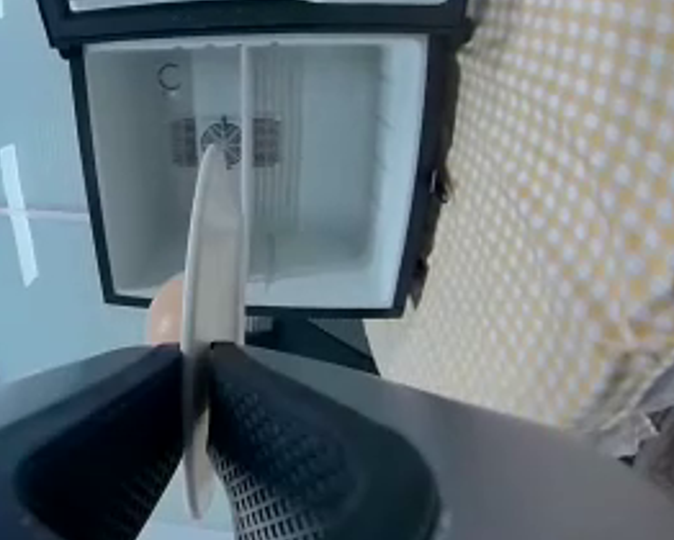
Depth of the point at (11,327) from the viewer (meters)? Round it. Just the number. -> 1.45
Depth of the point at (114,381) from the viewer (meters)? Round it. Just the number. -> 0.08
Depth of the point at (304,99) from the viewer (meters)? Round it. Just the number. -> 0.62
